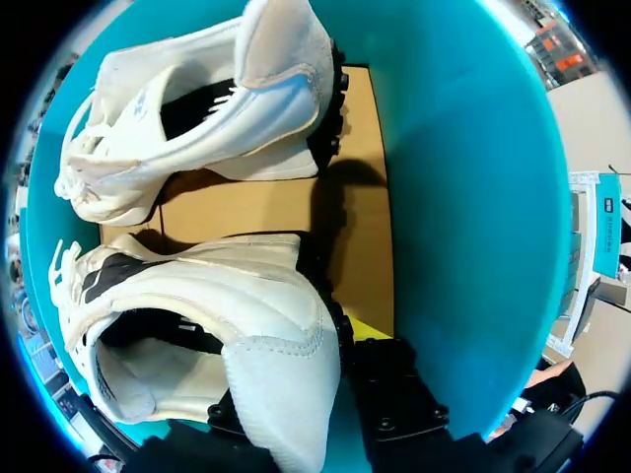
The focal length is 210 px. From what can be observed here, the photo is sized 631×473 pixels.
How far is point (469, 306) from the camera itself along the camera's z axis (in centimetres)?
7.1

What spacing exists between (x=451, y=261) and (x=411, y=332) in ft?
0.256

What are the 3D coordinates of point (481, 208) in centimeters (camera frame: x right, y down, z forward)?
(5.6, -1.2, 6.0)

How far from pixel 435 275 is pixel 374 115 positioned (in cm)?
13.4

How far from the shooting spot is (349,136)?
0.150 metres

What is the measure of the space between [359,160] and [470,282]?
121 mm

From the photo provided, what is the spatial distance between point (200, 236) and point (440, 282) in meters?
0.181

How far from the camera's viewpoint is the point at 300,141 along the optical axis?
0.113m

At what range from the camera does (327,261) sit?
0.163 meters

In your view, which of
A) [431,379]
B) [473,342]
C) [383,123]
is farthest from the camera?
[383,123]

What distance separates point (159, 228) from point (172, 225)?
0.019m

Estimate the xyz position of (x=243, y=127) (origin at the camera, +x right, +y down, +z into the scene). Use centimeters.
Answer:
(-3.4, -4.5, 6.7)

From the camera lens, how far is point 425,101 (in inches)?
3.09

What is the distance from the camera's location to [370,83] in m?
0.142

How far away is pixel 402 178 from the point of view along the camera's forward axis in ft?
0.422

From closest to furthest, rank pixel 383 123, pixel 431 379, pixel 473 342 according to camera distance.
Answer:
pixel 473 342
pixel 431 379
pixel 383 123

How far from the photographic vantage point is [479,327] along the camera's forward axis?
6.3cm

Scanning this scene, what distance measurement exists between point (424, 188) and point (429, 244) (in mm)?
31

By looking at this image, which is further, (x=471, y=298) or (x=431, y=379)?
(x=431, y=379)

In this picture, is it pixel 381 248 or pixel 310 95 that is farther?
pixel 381 248

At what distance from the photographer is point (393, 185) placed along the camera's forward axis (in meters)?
0.147

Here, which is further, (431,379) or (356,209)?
(356,209)

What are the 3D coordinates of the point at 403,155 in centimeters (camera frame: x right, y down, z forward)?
(4.8, -5.6, 12.0)
